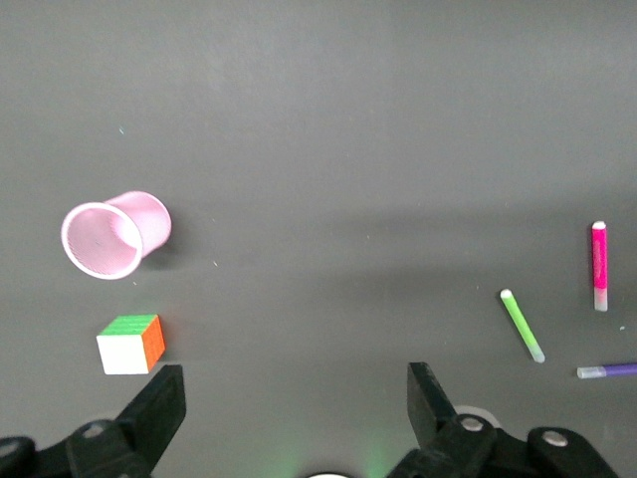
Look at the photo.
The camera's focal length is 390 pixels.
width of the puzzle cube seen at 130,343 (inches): 4
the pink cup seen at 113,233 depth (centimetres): 51
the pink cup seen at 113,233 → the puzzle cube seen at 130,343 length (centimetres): 15
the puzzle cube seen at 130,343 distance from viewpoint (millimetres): 518
